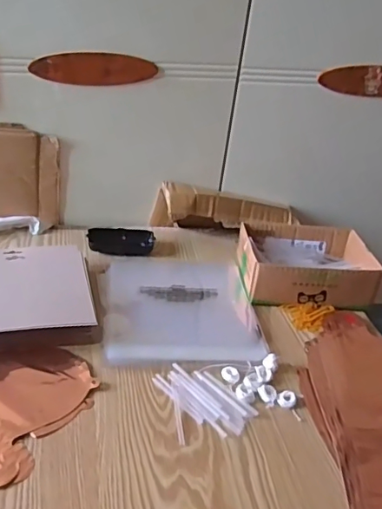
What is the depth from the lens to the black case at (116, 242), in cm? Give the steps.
Edge pixels: (87, 239), (155, 243)
Physical span across the line of sight ~ 11.1 cm
Span in the image = sqrt((155 - 87)**2 + (243 - 239)**2) = 68 px
Focal length ~ 500 px
Depth = focal length * physical span / span in the image = 500 * 11.1 / 68 = 81.6 cm
